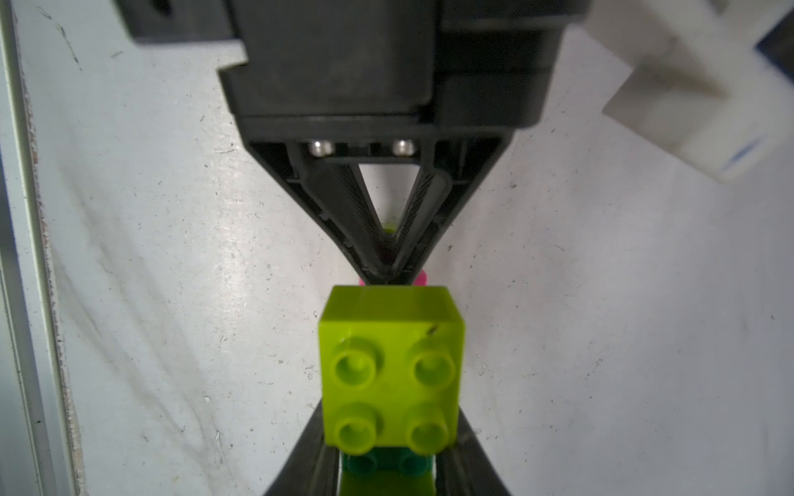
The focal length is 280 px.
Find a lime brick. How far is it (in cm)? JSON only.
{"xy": [393, 331], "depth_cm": 6.0}
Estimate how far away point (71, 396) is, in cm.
16.3
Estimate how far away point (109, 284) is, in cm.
15.2
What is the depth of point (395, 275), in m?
0.111
